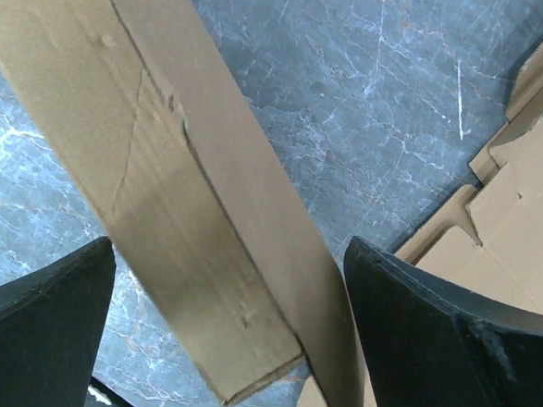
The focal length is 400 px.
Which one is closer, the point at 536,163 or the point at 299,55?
the point at 299,55

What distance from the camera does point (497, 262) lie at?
398mm

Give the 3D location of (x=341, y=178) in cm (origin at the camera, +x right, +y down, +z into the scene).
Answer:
(5.9, -2.2, 34.9)

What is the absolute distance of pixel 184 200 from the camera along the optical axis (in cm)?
14.0

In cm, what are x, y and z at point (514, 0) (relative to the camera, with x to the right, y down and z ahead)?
(21.2, -17.8, 36.7)

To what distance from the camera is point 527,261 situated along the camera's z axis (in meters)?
0.408

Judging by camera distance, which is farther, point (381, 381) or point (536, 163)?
point (536, 163)

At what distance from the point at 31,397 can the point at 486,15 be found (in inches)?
16.57

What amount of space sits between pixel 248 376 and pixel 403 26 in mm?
311

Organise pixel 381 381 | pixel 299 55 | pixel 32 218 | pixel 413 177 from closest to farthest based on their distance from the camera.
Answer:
pixel 381 381 < pixel 32 218 < pixel 299 55 < pixel 413 177

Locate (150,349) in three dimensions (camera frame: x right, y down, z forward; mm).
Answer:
(-102, 122, 327)

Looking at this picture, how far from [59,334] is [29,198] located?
9.11 inches

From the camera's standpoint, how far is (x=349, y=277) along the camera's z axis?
146 mm

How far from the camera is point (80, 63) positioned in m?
0.132

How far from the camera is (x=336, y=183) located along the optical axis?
34.9 centimetres

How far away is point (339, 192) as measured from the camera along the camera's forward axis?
13.82 inches

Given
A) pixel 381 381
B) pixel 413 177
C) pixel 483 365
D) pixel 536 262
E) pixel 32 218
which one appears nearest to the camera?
pixel 483 365

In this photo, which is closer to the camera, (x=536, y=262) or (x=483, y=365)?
(x=483, y=365)

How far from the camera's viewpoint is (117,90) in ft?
0.430

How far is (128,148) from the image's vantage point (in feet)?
0.443

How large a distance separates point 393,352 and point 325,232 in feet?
0.810

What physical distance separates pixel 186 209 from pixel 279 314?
50 mm

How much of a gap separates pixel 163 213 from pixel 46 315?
0.057 metres
